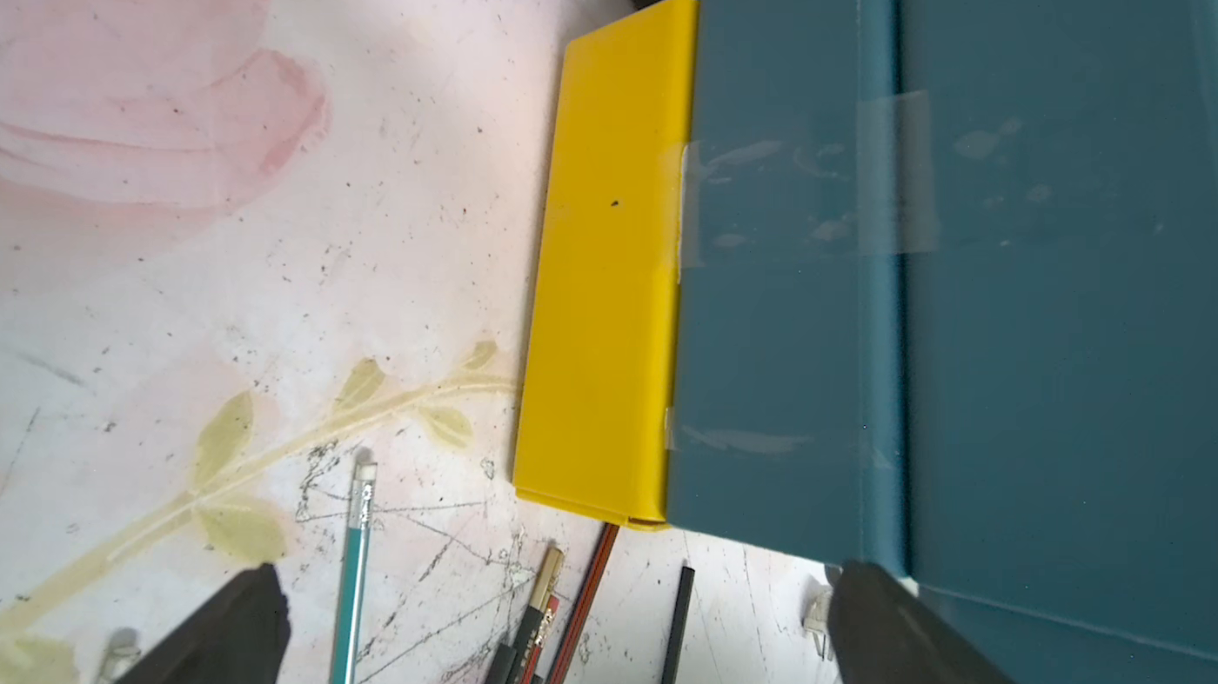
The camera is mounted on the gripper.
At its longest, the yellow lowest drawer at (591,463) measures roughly 20.2 cm.
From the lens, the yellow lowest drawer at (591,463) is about 22.1 cm away.
